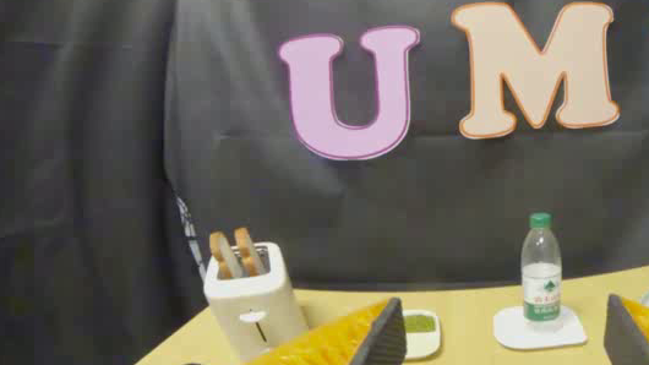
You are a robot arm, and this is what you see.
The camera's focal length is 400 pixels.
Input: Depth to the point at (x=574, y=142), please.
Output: 677 millimeters
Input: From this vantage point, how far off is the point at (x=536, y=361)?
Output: 458 millimeters
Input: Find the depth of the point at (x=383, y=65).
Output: 779 millimeters
